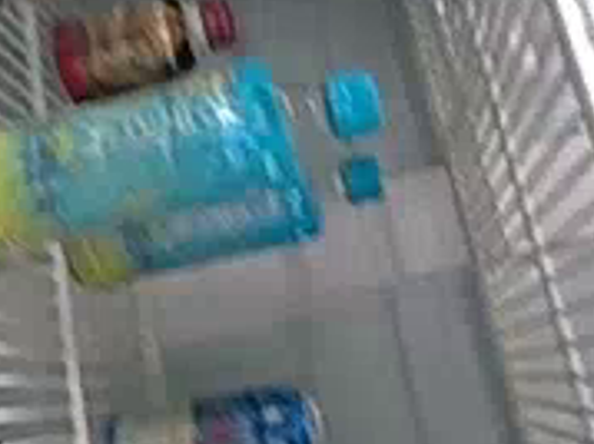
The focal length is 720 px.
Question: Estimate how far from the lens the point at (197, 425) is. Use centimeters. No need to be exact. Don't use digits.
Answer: forty-two centimetres

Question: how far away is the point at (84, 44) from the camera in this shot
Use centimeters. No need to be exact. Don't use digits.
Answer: forty-nine centimetres

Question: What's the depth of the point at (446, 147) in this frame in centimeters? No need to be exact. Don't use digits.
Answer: fifty-nine centimetres

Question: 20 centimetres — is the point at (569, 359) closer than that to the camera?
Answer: no

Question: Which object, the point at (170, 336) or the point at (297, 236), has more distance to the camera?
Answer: the point at (170, 336)

